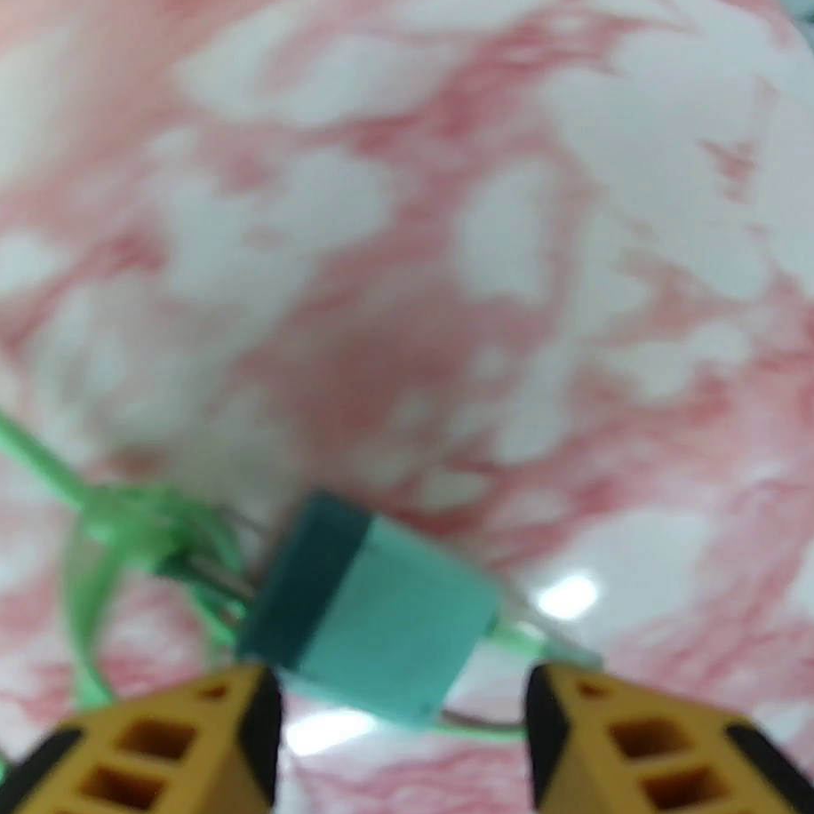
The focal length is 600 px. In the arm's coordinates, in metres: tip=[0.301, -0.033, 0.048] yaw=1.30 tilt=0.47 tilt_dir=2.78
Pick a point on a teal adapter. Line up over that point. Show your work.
Teal adapter: at (373, 617)
Going straight down, the gripper lands at: (410, 655)
Gap right in the image ≈ -0.008 m
Gap up in the image ≈ 0.009 m
Image right, in the arm's axes = (cos(yaw), sin(yaw)) = (cos(1.30), sin(1.30)) = (0.267, 0.964)
Image up, in the arm's axes = (-sin(yaw), cos(yaw)) = (-0.964, 0.267)
Move = gap right * image right + gap up * image up = -0.008 * (0.267, 0.964) + 0.009 * (-0.964, 0.267) = (-0.011, -0.005) m
Goal = tip + move = (0.301, -0.033) + (-0.011, -0.005) = (0.290, -0.038) m
Length of the move = sqrt((-0.011)^2 + (-0.005)^2) = 0.012 m
Lined up before the move (within 0.02 m)? 0.012 < 0.02, so yes
